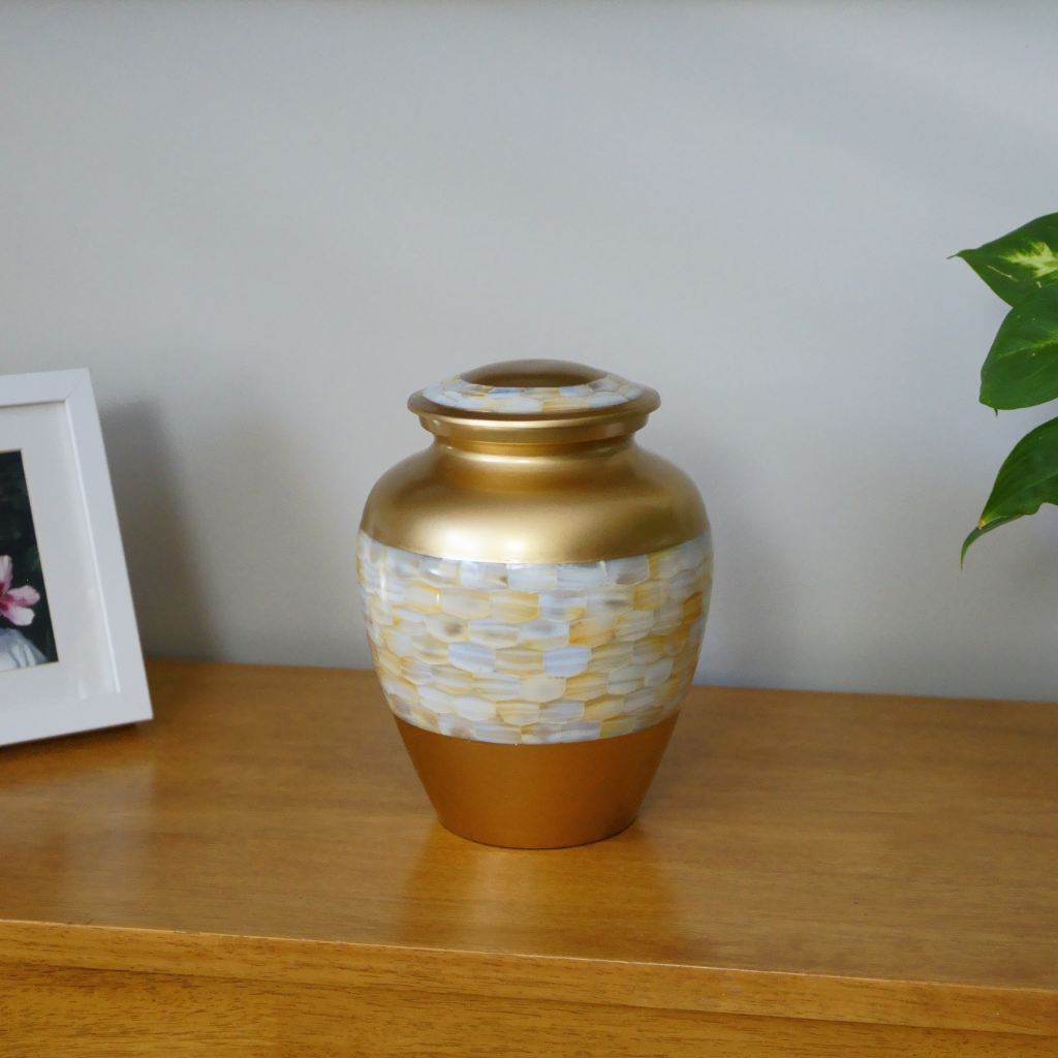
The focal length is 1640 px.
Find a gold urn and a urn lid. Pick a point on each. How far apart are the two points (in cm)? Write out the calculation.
Gold urn: at (535, 601), depth ≈ 83.0 cm
Urn lid: at (534, 402), depth ≈ 85.1 cm
Gap across the image ≈ 10.2 cm
Depth gap = 85.1 - 83.0 = 2.1 cm
Total distance = √(gap across the image² + depth gap²) = √(10.2² + 2.1²) = 10.4 cm
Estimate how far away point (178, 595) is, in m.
1.189
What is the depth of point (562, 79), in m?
1.055
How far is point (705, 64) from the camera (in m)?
1.041
